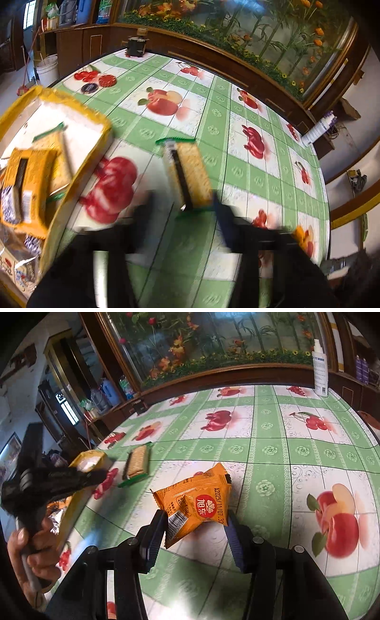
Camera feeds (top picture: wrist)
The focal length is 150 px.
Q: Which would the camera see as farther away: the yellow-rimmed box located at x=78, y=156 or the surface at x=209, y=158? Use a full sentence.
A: When the yellow-rimmed box located at x=78, y=156 and the surface at x=209, y=158 are compared by camera distance, the farther is the surface at x=209, y=158.
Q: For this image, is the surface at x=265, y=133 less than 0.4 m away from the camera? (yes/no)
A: yes
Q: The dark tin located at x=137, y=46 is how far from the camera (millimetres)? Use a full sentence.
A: The camera sees the dark tin located at x=137, y=46 at a depth of 322 mm.
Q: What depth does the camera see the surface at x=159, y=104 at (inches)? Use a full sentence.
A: Relative to the camera, the surface at x=159, y=104 sits at a depth of 10.0 in.
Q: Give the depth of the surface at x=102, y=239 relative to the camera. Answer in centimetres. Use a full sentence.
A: The surface at x=102, y=239 is at a depth of 6.2 cm.
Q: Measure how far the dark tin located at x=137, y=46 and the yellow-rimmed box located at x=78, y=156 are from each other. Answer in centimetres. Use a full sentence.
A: The distance separating the dark tin located at x=137, y=46 and the yellow-rimmed box located at x=78, y=156 is roughly 35.9 cm.
